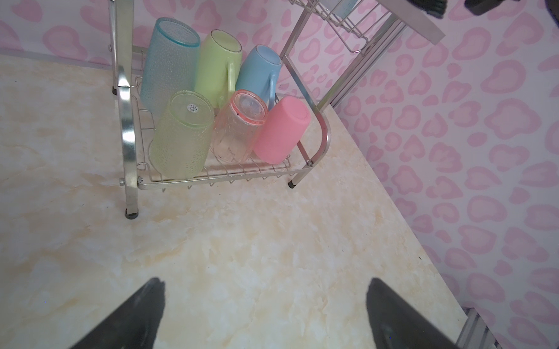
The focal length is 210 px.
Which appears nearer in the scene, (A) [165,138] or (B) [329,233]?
(A) [165,138]

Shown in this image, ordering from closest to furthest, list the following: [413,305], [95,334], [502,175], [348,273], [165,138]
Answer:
[95,334], [165,138], [348,273], [413,305], [502,175]

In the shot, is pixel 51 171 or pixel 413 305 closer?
pixel 51 171

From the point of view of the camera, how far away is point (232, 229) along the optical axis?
13.90 inches

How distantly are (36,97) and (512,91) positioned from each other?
0.947 m

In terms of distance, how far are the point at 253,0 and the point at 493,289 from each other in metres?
0.889

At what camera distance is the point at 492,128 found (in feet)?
1.867

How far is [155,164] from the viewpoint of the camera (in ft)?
0.891

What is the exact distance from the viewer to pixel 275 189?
1.482ft

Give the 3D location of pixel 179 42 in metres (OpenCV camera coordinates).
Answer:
(-0.130, -0.160, 0.259)

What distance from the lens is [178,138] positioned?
0.779ft

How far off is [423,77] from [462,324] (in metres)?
0.621

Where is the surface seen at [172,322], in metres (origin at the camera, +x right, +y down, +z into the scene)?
(-0.131, 0.169, 0.251)

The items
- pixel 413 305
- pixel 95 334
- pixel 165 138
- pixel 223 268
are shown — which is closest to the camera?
pixel 95 334

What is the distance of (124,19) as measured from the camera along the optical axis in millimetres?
157

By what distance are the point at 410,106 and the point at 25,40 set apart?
0.914m

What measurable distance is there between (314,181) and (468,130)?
1.436ft

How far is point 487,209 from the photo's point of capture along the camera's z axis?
592 mm

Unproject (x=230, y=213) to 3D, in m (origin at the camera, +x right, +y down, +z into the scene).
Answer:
(-0.088, 0.064, 0.366)

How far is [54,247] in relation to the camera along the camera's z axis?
0.223m

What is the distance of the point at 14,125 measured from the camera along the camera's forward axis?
25.6 cm

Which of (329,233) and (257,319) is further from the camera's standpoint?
(329,233)

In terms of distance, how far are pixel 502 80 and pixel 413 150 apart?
0.235m
